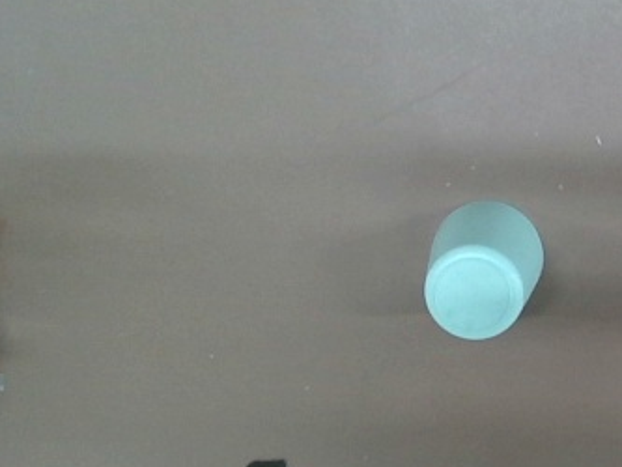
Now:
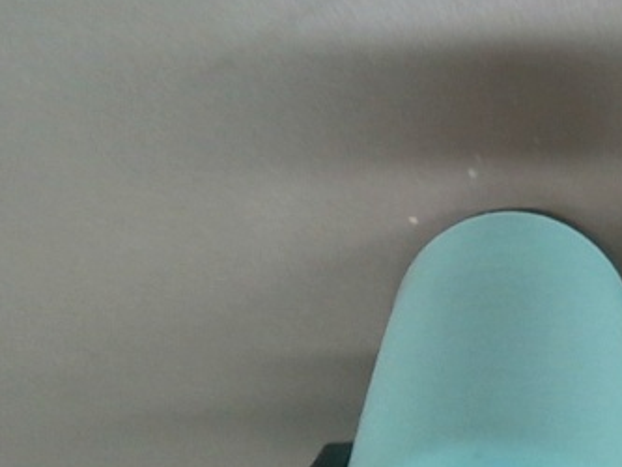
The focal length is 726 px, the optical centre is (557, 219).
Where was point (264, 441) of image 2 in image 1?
[376, 276]
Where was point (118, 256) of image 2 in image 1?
[330, 191]
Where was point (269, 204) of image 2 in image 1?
[393, 174]
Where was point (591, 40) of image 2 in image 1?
[522, 120]
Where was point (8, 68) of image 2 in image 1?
[302, 114]
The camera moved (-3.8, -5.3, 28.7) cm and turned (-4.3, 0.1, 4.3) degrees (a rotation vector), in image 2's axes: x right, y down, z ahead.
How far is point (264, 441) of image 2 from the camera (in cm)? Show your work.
Match in image 1: (376, 276)
Lens distortion: small
Corrected for the turn = (376, 276) rotated by (4.3, -0.1, -4.3) degrees = (378, 235)
Shift in y = 235 - 441 = -206 px
Pixels from centre = 235 - 219 = 16 px
Depth = (focal length × move down - pixels from centre × move ahead) / shift = (726 × (-5.3) - 16 × 28.7) / (-206) = (-3847.8 - 459.2) / (-206) = -4307 / (-206) = 20.9 cm
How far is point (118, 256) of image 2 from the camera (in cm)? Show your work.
Match in image 1: (330, 191)
Lens distortion: small
Corrected for the turn = (330, 191) rotated by (4.3, -0.1, -4.3) degrees = (324, 153)
Shift in x = 324 - 118 = 206 px
Pixels from centre = 324 - 557 = -233 px
Depth = (focal length × move right - pixels from centre × move ahead) / shift = (726 × (-3.8) - (-233) × 28.7) / 206 = (-2758.8 - (-6687.1)) / 206 = 3928.3 / 206 = 19.1 cm
